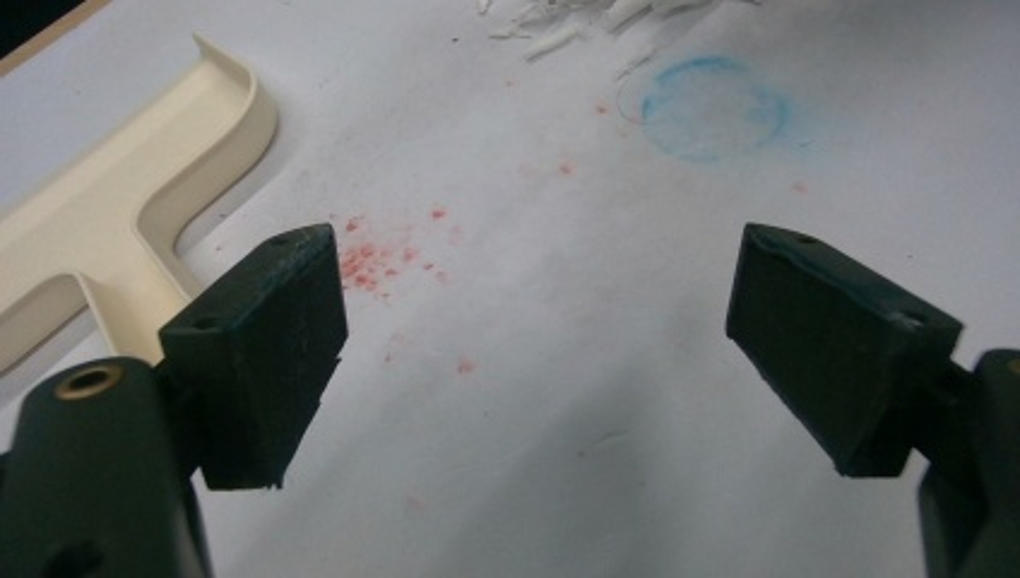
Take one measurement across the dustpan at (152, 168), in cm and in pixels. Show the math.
Physical size ≈ 14.2 cm
Endpoints: (52, 335), (222, 55)
Size in pixels = √((222 - 52)² + (335 - 55)²) = 328 px
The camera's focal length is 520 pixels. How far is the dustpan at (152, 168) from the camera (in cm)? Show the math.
Depth = focal length · physical size / size in pixels = 520 · 14.2 / 328 = 22.5 cm
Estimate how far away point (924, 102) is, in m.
0.16
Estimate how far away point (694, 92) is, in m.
0.18
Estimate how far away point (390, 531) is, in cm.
13.1
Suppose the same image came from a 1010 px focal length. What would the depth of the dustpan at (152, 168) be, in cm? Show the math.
Depth = focal length · physical size / size in pixels = 1010 · 14.2 / 328 = 43.7 cm
